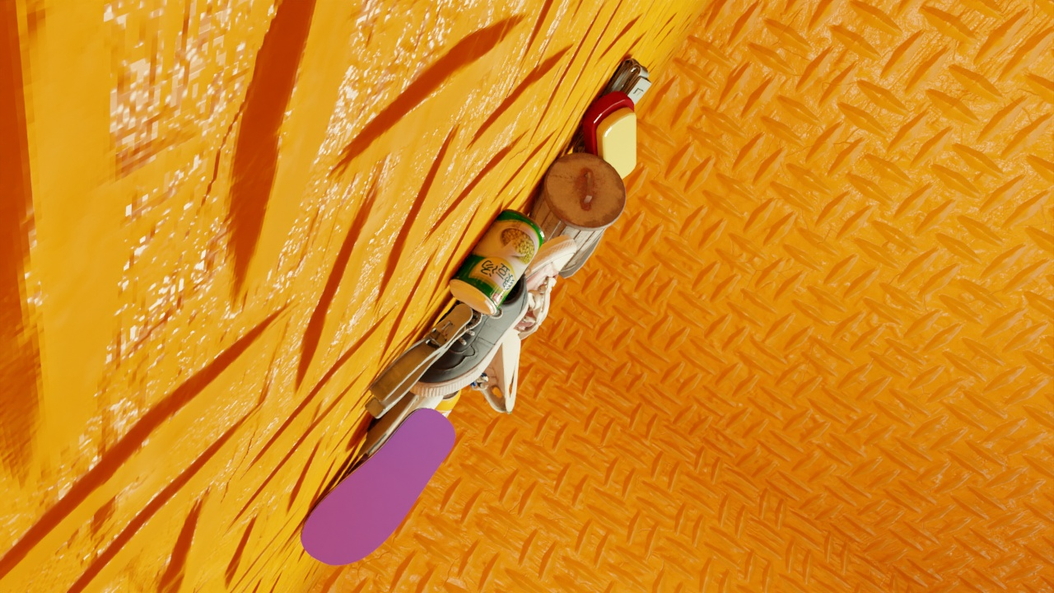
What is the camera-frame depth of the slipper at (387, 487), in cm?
112.8
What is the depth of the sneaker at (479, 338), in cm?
100.2
